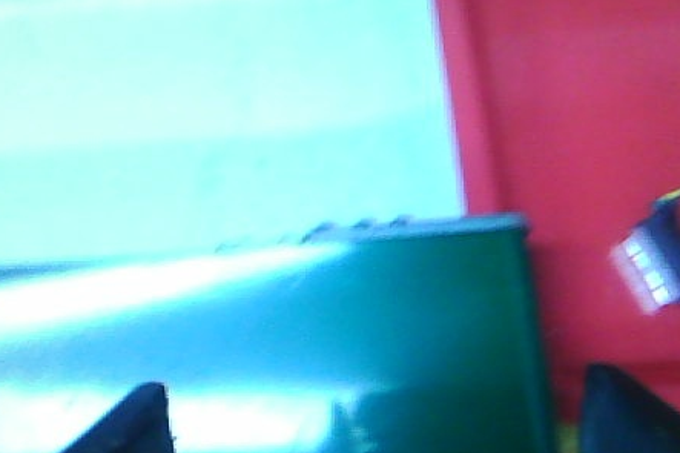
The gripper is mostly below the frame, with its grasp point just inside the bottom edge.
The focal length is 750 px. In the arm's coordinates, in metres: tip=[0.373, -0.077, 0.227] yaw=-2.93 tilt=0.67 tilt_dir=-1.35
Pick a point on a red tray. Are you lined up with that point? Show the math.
Red tray: at (646, 28)
Going straight down, the gripper lands at: (389, 450)
Gap right in the picture ~ 0.126 m
Gap up in the picture ~ 0.191 m
Picture right, in the arm's axes = (cos(yaw), sin(yaw)) = (cos(-2.93), sin(-2.93)) = (-0.978, -0.210)
Picture up, in the arm's axes = (-sin(yaw), cos(yaw)) = (0.210, -0.978)
Move = gap right * picture right + gap up * picture up = 0.126 * (-0.978, -0.210) + 0.191 * (0.210, -0.978) = (-0.083, -0.213) m
Goal = tip + move = (0.373, -0.077) + (-0.083, -0.213) = (0.290, -0.290) m
Length of the move = sqrt((-0.083)**2 + (-0.213)**2) = 0.229 m
Lined up (within 0.02 m)? 0.229 >= 0.02, so no
